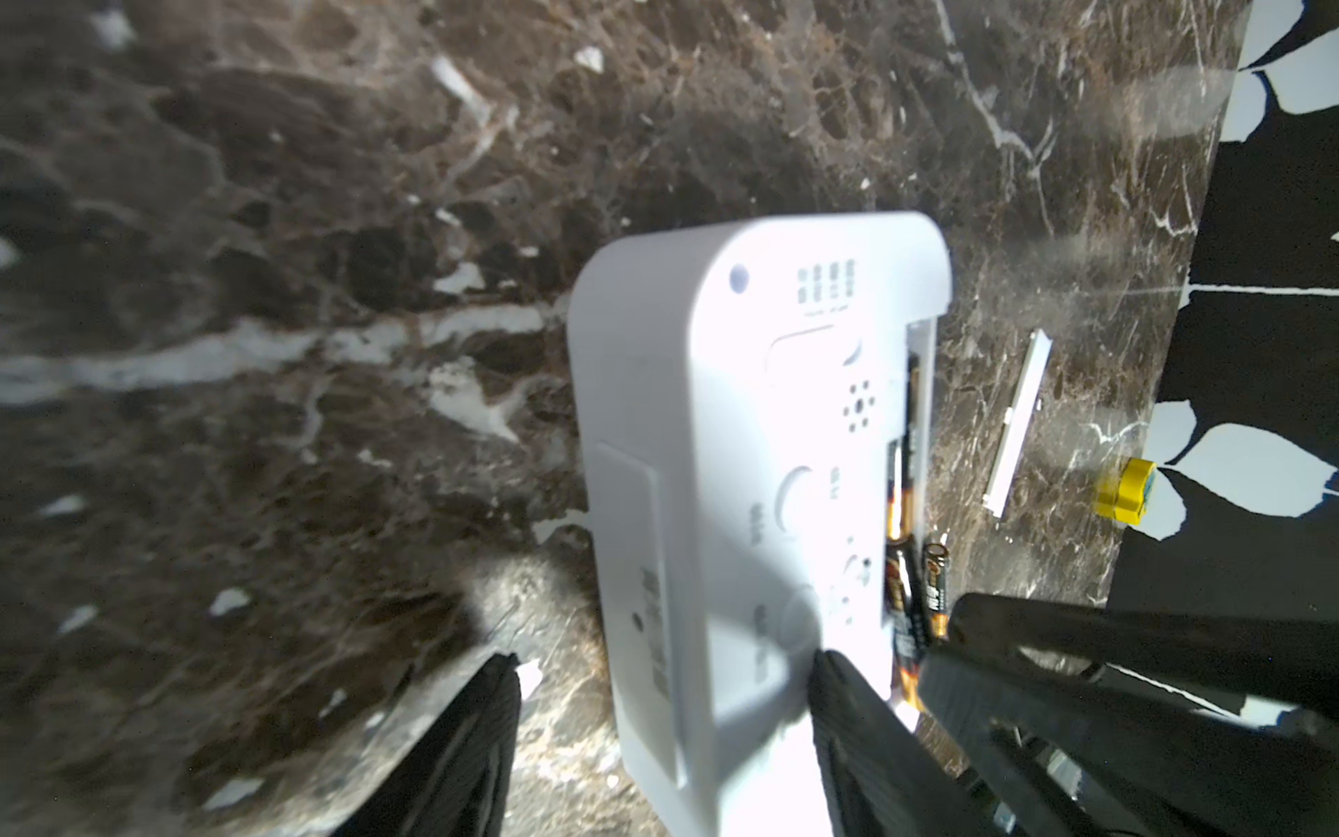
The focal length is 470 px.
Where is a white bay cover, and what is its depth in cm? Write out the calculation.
Location: (1019, 427)
Edges: (989, 513), (1045, 333)
Size in pixels = sqrt((1045 - 989)^2 + (513 - 333)^2) = 189 px
True size: about 9.9 cm
Distance from the camera = focal length * true size / size in pixels = 470 * 9.9 / 189 = 24.6 cm
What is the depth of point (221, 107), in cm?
6.8
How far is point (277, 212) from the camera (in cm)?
7.3
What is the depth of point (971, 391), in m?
0.224
